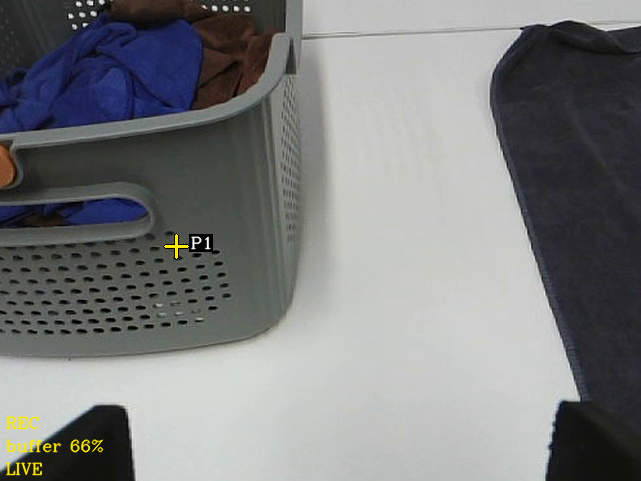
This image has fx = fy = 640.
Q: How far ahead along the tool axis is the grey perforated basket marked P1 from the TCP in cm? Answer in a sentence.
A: Ignoring sideways offset, the grey perforated basket marked P1 is ahead of the fingertips along the tool axis by 23.4 centimeters.
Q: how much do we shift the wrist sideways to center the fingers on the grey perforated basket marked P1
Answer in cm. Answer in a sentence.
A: The sideways correction needed to align the end effector with the grey perforated basket marked P1 is 8.6 centimeters left.
